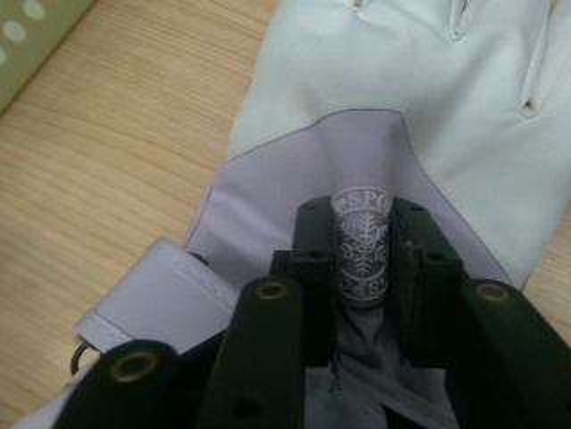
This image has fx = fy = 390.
**Question:** Which object has the greater depth, the spot at pixel <131, 149> or the spot at pixel <505, 236>? Answer in a sentence.
**Answer:** The farther one is the spot at pixel <131, 149>.

**Question:** Depth of the spot at pixel <41, 158> from the viewer? A rough figure will do. Answer in a sentence.
**Answer:** The spot at pixel <41, 158> sits about 20 centimetres away.

**Question:** How long would a straight line from the spot at pixel <511, 181> to the spot at pixel <41, 158> be? A rough figure will do. Tell me briefly.
**Answer:** Roughly 21 centimetres in a straight line.

**Question:** In this picture, how far from the camera is the spot at pixel <300, 243>? A rough figure will do. Answer in a sentence.
**Answer:** That's 8 centimetres.

